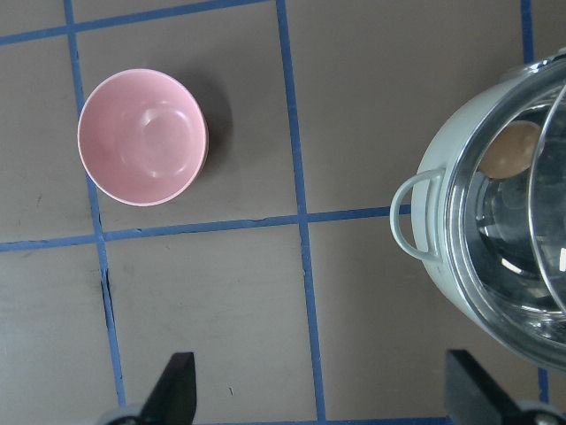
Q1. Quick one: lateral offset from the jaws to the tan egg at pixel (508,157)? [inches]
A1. right: 7.0 inches

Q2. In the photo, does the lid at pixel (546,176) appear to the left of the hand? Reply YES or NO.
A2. NO

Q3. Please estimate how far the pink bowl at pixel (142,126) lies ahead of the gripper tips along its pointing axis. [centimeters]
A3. 30.6 centimeters

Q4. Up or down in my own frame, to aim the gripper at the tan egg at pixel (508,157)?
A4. up

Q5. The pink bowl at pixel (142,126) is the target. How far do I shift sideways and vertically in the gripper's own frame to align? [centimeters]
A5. left: 17.0 centimeters, then up: 12.3 centimeters

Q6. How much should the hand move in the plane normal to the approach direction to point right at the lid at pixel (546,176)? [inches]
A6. right: 9.0 inches, then up: 2.7 inches

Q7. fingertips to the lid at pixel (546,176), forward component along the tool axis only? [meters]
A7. 0.224 meters

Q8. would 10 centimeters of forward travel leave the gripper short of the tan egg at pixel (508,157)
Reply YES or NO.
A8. YES

